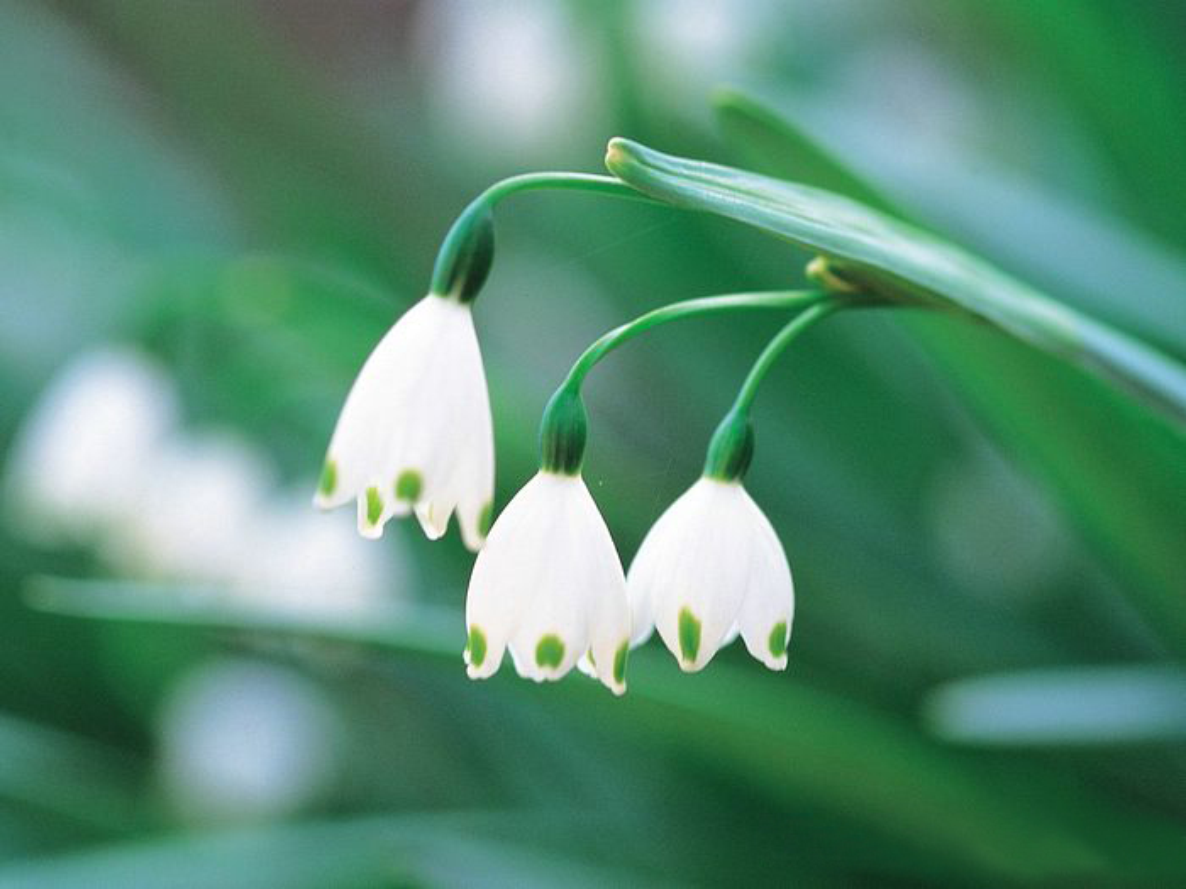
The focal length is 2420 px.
Where along the depth axis is the curved stem at [687, 314], counting from the camera in millimeters?
209
Estimate depth: the white flower cluster at [548, 525]. In millimeters, please.
212
how far away is the drooping flower head at [421, 420] from the camera in this shot
In millimeters, please.
213
Need depth of point [1176, 388] from the camera. In millimeters, please.
228
what depth is point [688, 534] at
In millimeters, please.
215
